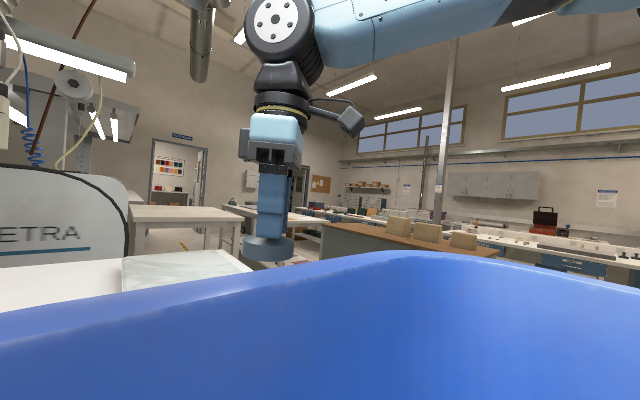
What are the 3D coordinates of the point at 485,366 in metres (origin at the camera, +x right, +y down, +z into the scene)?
(0.106, 0.107, 0.147)

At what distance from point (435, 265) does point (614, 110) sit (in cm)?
640.9

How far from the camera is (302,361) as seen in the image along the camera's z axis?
0.09m

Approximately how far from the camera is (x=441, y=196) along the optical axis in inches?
143.29

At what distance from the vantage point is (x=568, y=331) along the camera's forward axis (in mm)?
131

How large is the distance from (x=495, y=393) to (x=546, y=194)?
241.55 inches

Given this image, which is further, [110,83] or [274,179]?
[110,83]

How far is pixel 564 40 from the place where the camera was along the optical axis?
152.64 inches

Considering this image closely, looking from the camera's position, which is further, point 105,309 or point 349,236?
point 349,236

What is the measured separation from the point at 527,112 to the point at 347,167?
16.367 ft

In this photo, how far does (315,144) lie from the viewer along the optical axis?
305.67 inches

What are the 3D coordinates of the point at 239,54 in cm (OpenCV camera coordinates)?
(-180.8, -326.8, 514.3)

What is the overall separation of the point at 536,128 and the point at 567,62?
1.25 meters

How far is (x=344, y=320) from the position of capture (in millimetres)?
111

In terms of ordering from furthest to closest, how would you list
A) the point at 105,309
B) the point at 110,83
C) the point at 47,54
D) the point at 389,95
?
the point at 389,95 > the point at 110,83 > the point at 47,54 > the point at 105,309

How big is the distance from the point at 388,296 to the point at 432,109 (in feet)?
23.81

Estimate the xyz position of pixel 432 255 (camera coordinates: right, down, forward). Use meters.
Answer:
(0.080, 0.040, 0.163)

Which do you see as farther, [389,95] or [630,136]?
[389,95]

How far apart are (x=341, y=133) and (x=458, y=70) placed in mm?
4197

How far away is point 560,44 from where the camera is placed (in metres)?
3.98

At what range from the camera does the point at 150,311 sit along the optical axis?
62 millimetres

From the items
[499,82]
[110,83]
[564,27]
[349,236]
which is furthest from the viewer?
[499,82]

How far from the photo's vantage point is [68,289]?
1.388 feet
